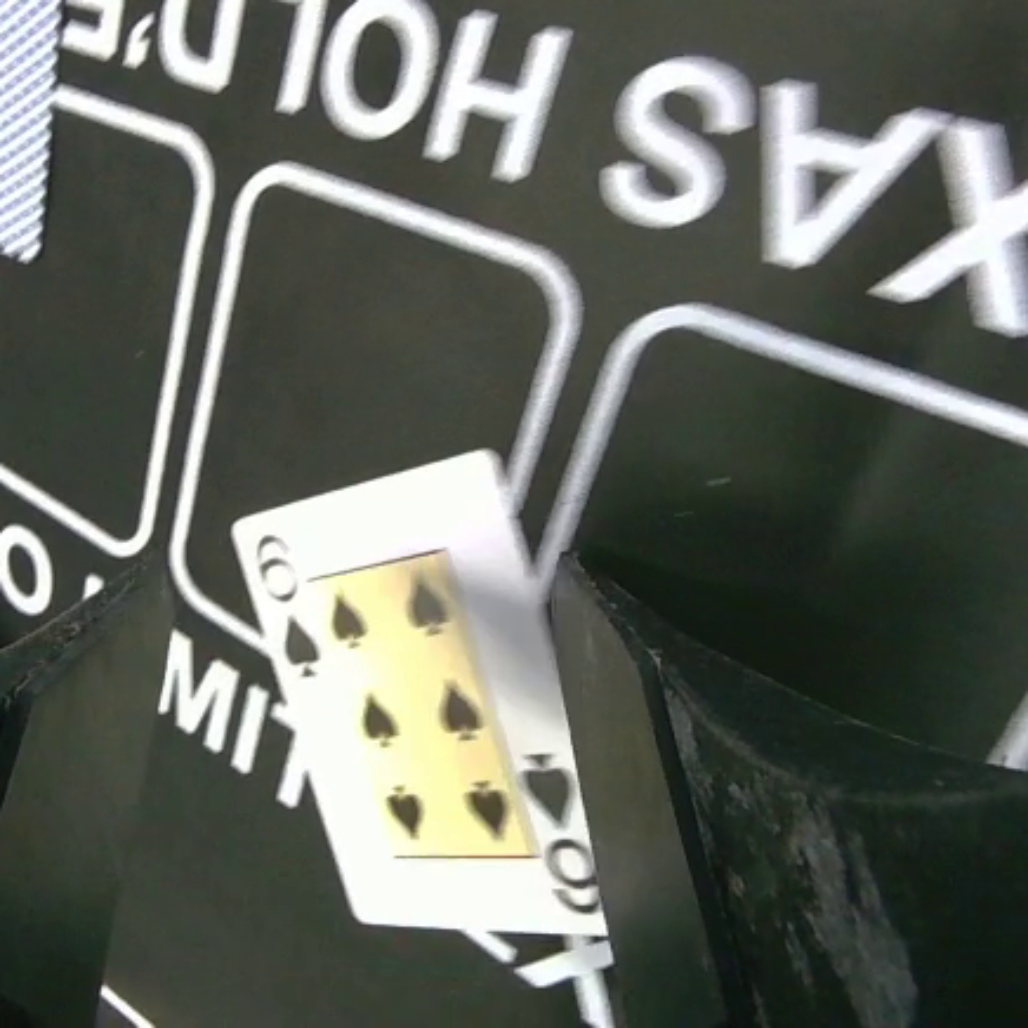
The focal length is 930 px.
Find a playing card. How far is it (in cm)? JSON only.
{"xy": [394, 592], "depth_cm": 17.2}
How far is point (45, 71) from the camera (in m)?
0.20
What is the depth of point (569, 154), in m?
0.14
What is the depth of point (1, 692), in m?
0.09
